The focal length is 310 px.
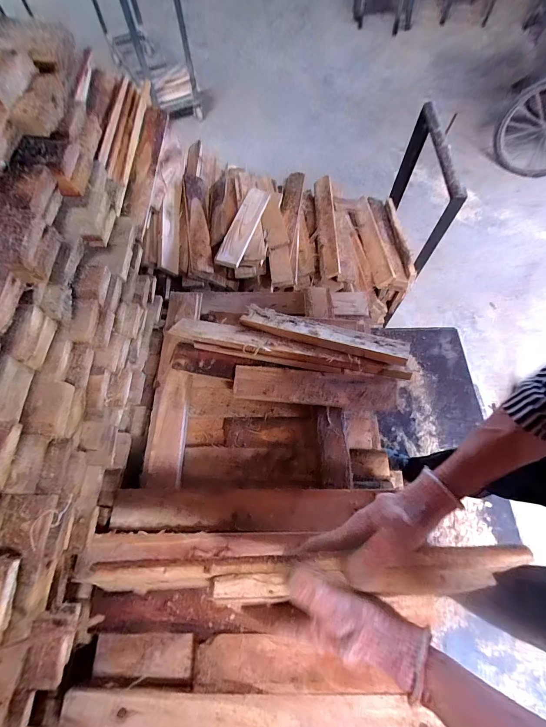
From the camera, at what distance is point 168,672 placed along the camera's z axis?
0.437m

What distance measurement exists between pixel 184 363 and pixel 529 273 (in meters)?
2.681

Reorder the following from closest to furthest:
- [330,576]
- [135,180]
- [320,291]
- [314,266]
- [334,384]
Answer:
1. [330,576]
2. [334,384]
3. [320,291]
4. [135,180]
5. [314,266]

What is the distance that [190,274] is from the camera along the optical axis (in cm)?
94.1

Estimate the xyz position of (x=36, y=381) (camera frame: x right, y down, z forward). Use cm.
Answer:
(-29.7, 2.3, 38.9)

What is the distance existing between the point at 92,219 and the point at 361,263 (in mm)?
900

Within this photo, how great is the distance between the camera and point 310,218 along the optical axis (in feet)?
3.954

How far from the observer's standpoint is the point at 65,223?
0.408 metres

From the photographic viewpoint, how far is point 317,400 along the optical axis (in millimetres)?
592

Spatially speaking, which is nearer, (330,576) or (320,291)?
(330,576)

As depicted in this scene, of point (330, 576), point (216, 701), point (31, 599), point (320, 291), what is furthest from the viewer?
point (320, 291)

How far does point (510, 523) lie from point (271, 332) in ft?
3.117

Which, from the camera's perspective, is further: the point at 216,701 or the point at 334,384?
the point at 334,384

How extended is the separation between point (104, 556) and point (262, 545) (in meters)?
0.242

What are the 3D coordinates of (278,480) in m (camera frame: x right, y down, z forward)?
(0.011, 0.225, 0.599)

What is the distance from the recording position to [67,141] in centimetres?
36.2

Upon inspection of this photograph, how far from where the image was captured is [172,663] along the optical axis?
0.441m

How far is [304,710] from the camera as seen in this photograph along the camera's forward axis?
0.406 metres

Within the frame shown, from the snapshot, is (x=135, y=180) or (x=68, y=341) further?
(x=135, y=180)

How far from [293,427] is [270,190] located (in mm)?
823

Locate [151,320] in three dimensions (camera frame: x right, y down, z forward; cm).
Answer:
(-26.6, -9.5, 68.2)

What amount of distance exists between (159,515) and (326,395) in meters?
0.358

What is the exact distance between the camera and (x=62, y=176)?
1.156 feet
